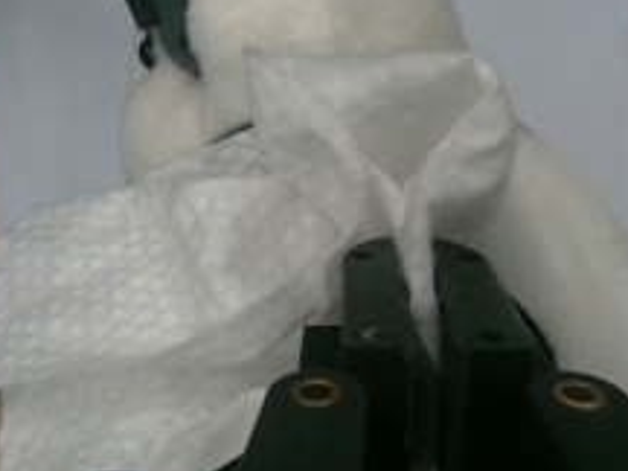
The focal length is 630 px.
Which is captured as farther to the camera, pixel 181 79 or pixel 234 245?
pixel 181 79

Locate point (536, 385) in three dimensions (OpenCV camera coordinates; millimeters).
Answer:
(25, 17, 70)

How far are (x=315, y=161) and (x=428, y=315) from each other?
38mm

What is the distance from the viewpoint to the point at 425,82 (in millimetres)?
113

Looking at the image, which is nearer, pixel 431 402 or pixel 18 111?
pixel 431 402

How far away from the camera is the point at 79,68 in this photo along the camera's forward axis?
0.313m

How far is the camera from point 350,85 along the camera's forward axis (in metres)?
0.117

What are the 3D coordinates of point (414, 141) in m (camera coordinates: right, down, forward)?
(0.019, -0.018, 0.118)

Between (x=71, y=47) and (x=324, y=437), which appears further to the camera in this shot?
(x=71, y=47)

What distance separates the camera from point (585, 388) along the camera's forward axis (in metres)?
0.070

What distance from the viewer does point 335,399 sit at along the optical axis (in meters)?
0.069

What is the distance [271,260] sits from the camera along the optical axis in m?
0.121

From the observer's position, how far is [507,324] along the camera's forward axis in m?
0.079

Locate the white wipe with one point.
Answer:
[167, 289]

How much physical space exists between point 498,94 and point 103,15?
267 mm

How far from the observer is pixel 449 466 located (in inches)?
3.13

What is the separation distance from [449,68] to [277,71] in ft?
0.108

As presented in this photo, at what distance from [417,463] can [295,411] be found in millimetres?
27
